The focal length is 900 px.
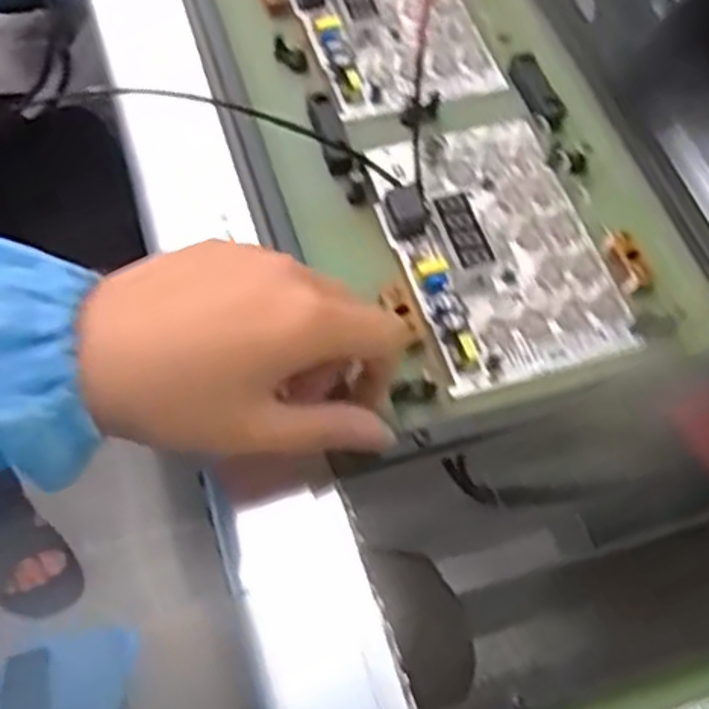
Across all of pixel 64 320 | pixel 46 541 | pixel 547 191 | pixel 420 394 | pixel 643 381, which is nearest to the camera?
pixel 64 320

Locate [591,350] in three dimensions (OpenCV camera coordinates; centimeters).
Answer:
(10.2, -0.2, 39.5)

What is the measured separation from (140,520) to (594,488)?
0.579 meters

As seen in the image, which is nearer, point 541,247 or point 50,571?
point 541,247

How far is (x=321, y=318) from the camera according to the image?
0.996 ft

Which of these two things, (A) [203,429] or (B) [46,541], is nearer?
(A) [203,429]

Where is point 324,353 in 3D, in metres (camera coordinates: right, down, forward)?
(-0.010, 0.000, 0.312)

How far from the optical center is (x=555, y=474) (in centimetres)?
77.7

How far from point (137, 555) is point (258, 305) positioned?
33.85 inches

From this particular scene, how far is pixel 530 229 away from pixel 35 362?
9.23 inches

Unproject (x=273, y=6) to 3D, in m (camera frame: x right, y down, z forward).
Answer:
(-0.043, -0.186, 0.475)

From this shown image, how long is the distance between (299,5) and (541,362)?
0.781 feet

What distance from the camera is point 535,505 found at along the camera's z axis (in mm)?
781

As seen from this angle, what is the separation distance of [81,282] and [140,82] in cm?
83.6

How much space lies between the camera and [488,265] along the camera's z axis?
0.398 meters

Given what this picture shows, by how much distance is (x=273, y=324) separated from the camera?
0.302 metres

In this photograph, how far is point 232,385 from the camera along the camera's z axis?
0.981ft

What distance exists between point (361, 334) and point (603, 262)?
138mm

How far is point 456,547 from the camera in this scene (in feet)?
2.568

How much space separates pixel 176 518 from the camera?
111.0cm

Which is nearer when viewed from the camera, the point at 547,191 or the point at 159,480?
the point at 547,191

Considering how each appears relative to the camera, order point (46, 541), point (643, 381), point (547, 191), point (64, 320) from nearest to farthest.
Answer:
point (64, 320), point (547, 191), point (643, 381), point (46, 541)

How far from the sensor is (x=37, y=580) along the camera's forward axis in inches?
41.22
